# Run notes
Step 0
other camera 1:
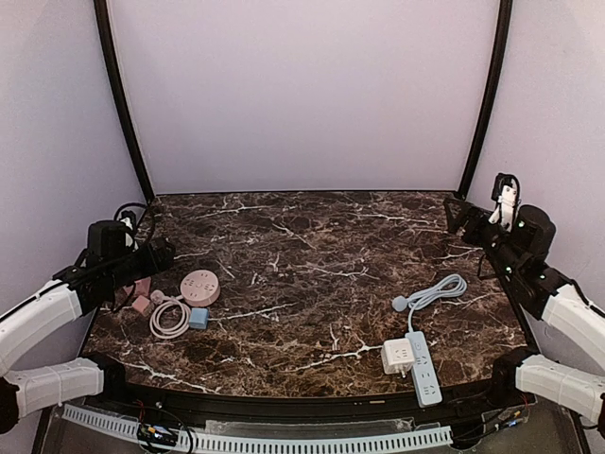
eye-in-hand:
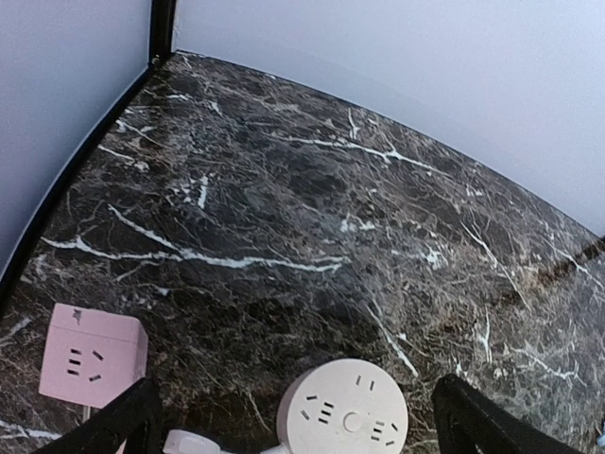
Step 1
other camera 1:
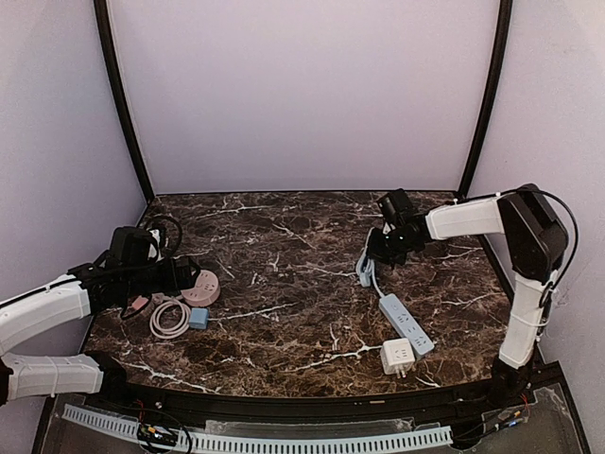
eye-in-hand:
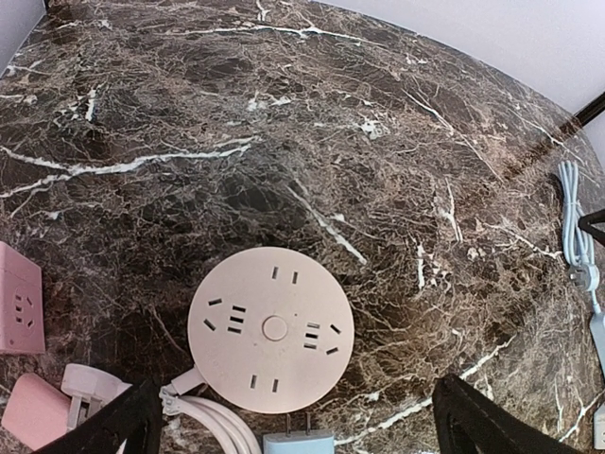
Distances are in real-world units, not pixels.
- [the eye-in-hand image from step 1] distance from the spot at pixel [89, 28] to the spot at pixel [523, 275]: 563 mm
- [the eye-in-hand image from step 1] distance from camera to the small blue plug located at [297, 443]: 161 mm
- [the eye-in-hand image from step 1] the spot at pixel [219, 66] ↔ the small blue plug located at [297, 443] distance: 319 mm
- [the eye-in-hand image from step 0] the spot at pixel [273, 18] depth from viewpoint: 405 mm
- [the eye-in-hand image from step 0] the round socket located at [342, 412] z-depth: 208 mm
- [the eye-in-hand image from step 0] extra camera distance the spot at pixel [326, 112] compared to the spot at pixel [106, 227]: 183 mm
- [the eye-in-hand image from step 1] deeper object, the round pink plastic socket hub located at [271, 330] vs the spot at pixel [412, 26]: the spot at pixel [412, 26]
